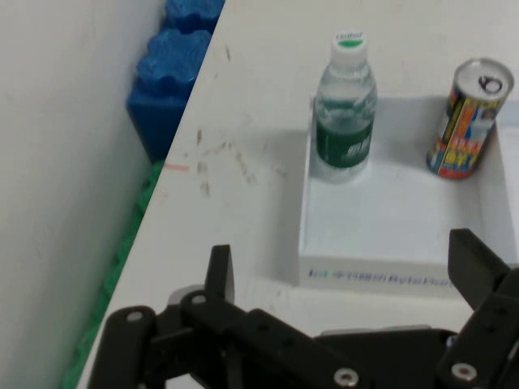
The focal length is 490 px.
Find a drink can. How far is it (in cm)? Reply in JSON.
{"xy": [470, 117], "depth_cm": 47.4}
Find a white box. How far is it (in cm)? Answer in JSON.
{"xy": [389, 220], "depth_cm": 53.8}
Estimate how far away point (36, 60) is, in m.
0.587
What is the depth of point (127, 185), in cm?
84.5
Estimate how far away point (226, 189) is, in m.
0.582
